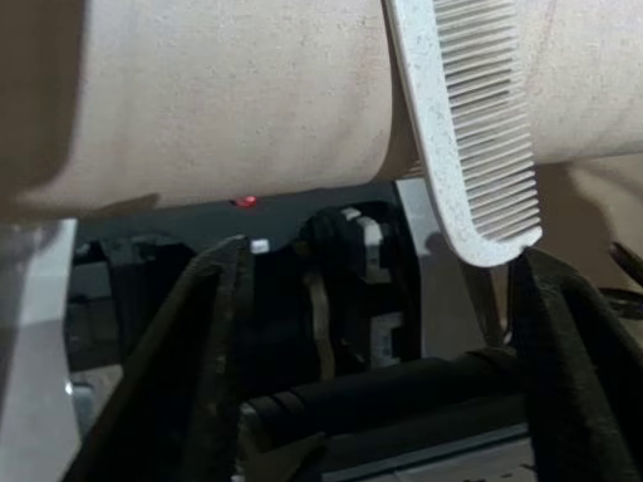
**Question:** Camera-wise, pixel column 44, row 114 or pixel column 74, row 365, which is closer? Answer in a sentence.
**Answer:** That would be pixel column 44, row 114.

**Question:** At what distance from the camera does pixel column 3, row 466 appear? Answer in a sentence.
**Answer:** I'd estimate 66.0 centimetres.

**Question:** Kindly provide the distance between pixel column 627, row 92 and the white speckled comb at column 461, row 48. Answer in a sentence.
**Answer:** It comes to 4.6 centimetres.

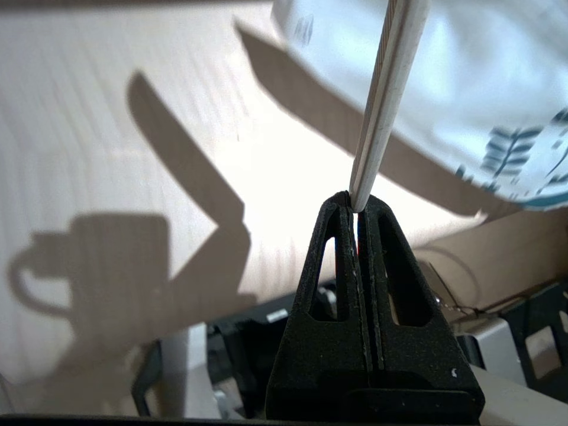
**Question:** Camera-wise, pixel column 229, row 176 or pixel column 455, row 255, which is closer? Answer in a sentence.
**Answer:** That would be pixel column 229, row 176.

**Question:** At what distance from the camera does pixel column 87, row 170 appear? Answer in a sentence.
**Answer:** I'd estimate 24.0 centimetres.

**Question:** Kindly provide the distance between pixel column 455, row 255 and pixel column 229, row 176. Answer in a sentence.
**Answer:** It comes to 110.2 centimetres.

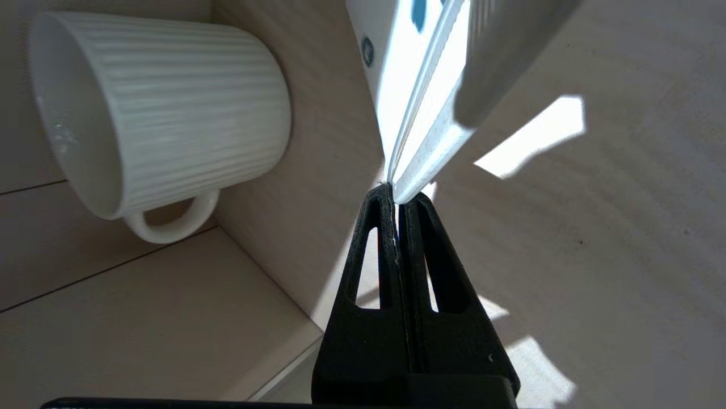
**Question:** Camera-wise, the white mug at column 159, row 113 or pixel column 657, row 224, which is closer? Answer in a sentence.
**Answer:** That would be pixel column 657, row 224.

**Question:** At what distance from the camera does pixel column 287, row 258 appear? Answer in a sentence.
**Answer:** I'd estimate 26.3 centimetres.

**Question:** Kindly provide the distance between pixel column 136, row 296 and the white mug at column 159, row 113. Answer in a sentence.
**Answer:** It comes to 14.3 centimetres.

